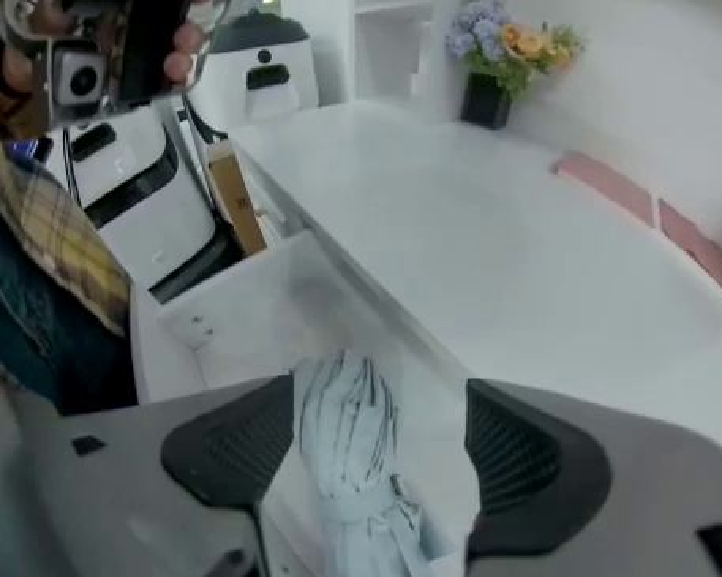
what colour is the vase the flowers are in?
black
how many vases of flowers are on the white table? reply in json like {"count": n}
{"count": 1}
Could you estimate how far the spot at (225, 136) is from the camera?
about 68.5 cm
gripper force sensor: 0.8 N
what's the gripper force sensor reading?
the gripper force sensor reads 0.8 N.
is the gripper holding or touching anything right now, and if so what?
nothing that i can see, its jaws are open
